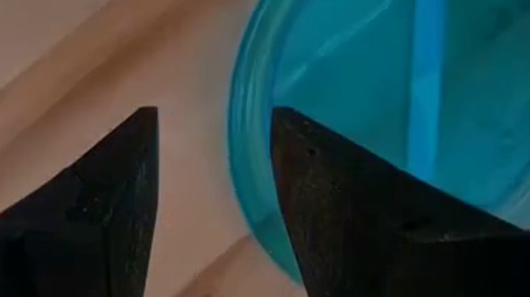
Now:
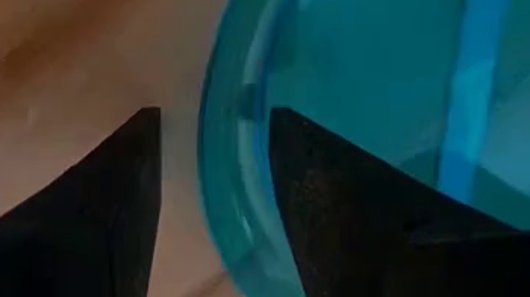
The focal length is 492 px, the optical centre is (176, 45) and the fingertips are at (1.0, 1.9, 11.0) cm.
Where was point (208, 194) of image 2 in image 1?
[234, 170]
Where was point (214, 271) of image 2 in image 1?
[239, 236]
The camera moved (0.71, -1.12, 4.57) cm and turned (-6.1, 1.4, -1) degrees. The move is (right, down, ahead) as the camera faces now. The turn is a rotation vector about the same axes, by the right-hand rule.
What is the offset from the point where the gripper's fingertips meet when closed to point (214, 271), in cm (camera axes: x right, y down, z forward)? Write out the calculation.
In image 1: (239, 236)
Lens distortion: small
With the camera's turn undone = (239, 236) rotated by (6.1, -1.4, 1) degrees = (222, 178)
Shift in y = 178 - 271 = -93 px
Pixels from centre = 178 - 45 = 133 px
Depth = (focal length × move down - pixels from centre × move ahead) / shift = (492 × (-1.12) - 133 × 4.57) / (-93) = (-551.04 - 607.81) / (-93) = -1158.85 / (-93) = 12.5 cm
Right of the camera = (x - centre x) × depth / focal length = (214 - 176) × 12.5 / 492 = 1.0 cm
Down from the camera = (y - centre y) × depth / focal length = (271 - 45) × 12.5 / 492 = 5.7 cm
From the fingertips = (right, down, depth) - fingertips = (1.0, 5.7, 12.5) - (1.0, 1.9, 11.0) = (0.0, 3.8, 1.5) cm
Is that point where the fingertips would close? no
